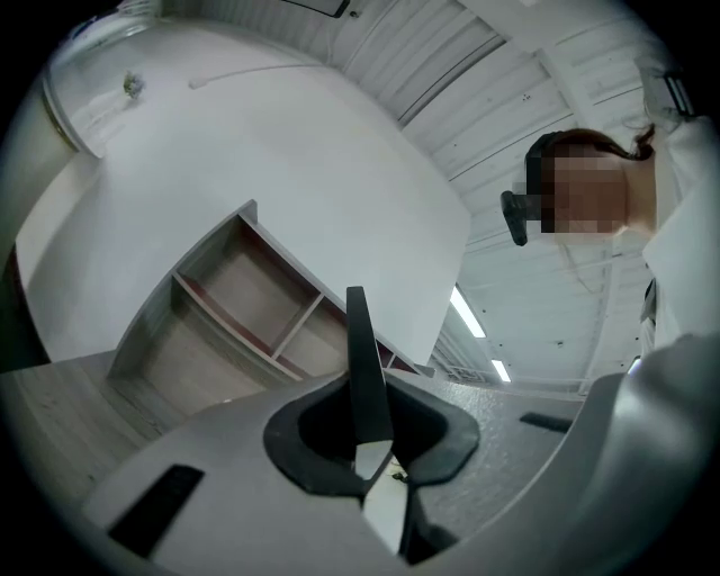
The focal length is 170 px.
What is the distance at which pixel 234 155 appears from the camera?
53.1 cm

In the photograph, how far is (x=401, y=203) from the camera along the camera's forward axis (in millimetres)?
1047

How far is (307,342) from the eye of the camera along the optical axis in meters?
0.573

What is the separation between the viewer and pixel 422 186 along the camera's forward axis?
123.7cm

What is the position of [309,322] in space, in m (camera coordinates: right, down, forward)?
(-0.183, 0.128, 0.589)

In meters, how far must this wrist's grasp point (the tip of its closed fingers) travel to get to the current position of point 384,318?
0.727

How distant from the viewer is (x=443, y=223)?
130.2cm

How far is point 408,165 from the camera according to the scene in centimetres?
120.0

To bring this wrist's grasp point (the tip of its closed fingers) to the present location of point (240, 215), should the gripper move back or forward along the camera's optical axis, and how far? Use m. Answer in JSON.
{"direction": "forward", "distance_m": 0.298}

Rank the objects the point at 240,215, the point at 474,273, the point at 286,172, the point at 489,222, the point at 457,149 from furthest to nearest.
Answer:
the point at 474,273, the point at 489,222, the point at 457,149, the point at 286,172, the point at 240,215

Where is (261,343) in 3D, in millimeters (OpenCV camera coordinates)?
(-322, 185, 491)

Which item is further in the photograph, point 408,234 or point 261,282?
point 408,234

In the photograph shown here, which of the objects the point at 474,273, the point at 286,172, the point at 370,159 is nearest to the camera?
the point at 286,172

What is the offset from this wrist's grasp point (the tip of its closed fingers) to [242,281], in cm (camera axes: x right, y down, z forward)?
(-39.4, -7.0, 37.9)

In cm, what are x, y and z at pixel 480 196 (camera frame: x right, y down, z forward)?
(132.0, -99.7, 150.3)

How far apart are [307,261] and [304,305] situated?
0.616 ft

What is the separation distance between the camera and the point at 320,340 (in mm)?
598

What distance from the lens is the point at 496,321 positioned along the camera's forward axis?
104.39 inches

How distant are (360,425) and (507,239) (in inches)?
97.60

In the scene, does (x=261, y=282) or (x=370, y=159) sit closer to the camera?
(x=261, y=282)

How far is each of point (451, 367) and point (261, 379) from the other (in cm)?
549.2

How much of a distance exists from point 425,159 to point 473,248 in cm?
131.1

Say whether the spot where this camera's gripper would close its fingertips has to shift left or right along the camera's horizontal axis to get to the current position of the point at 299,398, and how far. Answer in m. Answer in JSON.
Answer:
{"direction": "left", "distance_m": 0.036}

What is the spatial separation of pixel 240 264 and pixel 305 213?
353mm

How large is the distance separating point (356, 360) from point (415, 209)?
1246 millimetres

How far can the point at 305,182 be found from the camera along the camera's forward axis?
704 mm

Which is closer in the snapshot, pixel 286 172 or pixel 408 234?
pixel 286 172
